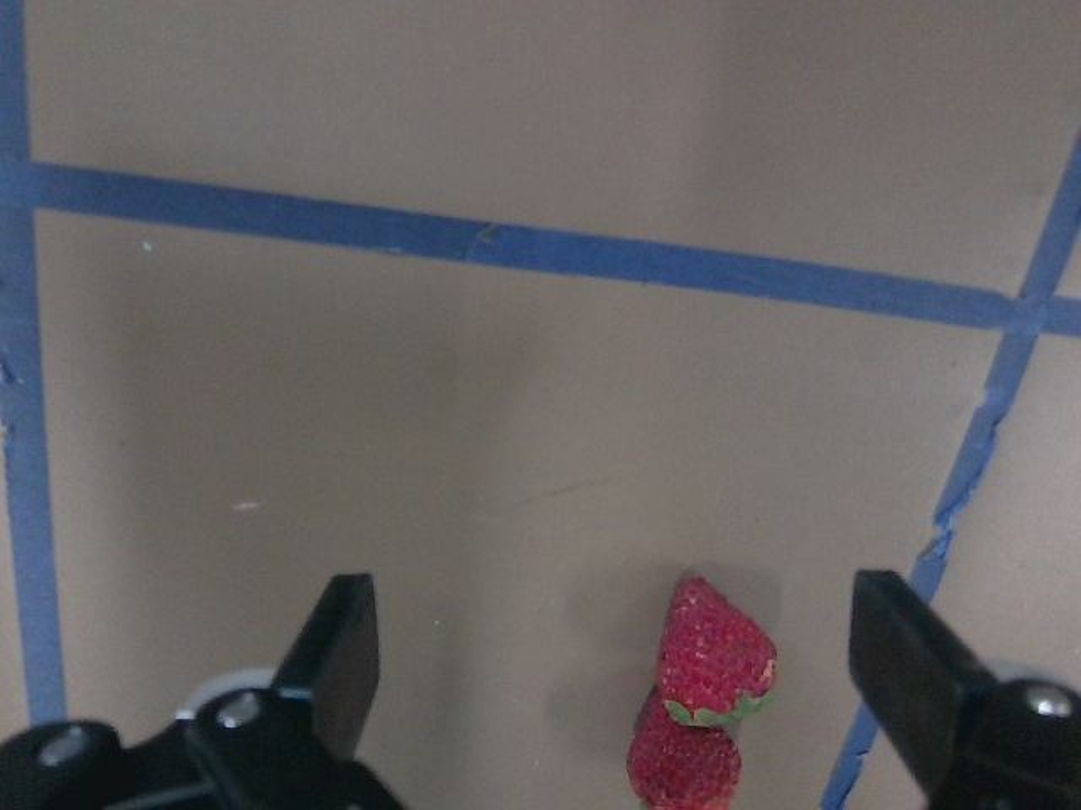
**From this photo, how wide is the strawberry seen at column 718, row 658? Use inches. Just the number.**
1.2

